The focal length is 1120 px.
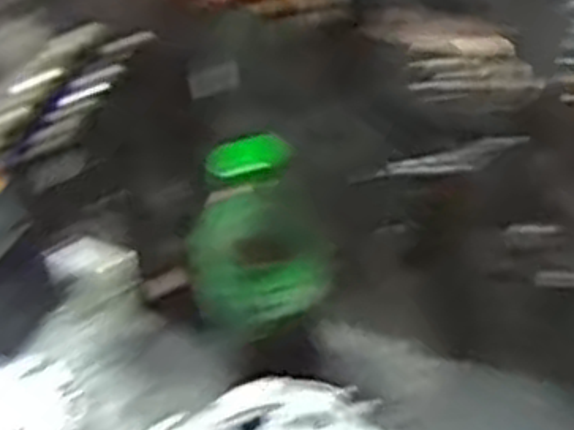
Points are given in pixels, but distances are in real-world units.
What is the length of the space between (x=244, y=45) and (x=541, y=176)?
20.9cm

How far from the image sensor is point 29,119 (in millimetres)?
745

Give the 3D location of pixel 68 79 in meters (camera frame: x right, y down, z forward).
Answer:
(-0.146, -0.091, 0.754)

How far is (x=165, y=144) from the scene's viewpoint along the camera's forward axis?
82.0cm

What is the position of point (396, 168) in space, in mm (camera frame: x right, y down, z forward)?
(71, -30, 728)

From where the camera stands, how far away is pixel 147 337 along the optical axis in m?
0.946

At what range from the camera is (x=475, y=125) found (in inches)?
27.58

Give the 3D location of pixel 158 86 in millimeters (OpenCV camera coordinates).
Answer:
(-86, -87, 758)

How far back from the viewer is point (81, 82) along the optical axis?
75.1 cm

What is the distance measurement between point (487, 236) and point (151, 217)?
0.279 m

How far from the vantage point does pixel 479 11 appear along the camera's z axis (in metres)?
0.653

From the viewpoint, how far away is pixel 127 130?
775 mm

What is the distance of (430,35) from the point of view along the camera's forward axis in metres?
0.640

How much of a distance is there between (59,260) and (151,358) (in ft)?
0.423

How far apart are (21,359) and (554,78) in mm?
476

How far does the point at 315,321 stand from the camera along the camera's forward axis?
87.3 cm

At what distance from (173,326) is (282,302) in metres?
0.242
